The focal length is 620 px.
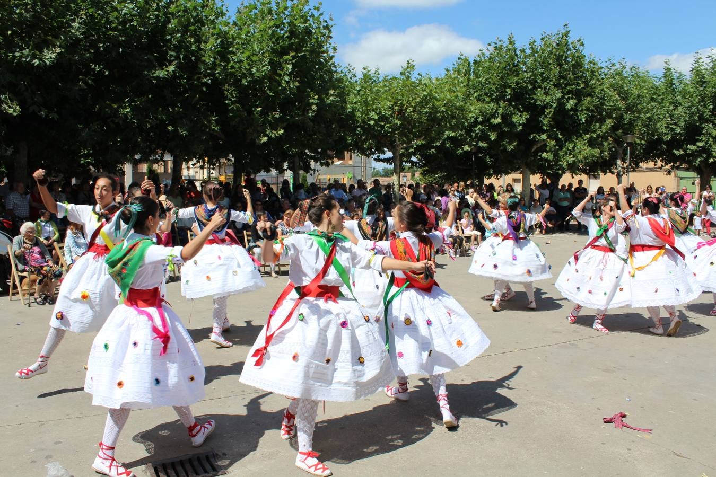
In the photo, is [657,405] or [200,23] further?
[200,23]

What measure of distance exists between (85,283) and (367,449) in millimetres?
3061

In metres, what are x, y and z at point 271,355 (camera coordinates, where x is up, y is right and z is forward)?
(-0.78, -0.58, 4.13)

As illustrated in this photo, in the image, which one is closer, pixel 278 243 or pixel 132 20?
pixel 278 243

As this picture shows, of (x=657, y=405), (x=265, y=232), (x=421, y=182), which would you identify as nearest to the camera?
(x=265, y=232)

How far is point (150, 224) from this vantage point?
13.9 feet

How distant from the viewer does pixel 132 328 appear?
13.2 feet

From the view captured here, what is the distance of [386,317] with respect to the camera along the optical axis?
495 centimetres

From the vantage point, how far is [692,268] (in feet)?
30.1

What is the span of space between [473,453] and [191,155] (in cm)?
1267

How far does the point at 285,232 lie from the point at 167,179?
28.1 meters

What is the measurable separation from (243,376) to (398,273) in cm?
151

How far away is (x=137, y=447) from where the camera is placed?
4.39 metres

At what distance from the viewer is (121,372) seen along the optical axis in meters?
3.90

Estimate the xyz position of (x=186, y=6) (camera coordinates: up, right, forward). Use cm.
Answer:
(553, -408, 1477)

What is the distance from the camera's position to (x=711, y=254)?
29.4 feet

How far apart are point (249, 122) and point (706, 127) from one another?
2087 cm

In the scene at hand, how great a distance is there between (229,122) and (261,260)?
1179 centimetres

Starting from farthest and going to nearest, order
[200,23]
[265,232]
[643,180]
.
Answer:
[643,180] > [200,23] > [265,232]

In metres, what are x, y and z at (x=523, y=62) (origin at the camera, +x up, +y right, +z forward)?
(6.34, 5.94, 22.33)

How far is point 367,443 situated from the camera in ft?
14.9

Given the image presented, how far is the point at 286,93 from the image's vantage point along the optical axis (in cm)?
1570

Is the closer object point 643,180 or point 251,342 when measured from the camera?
point 251,342
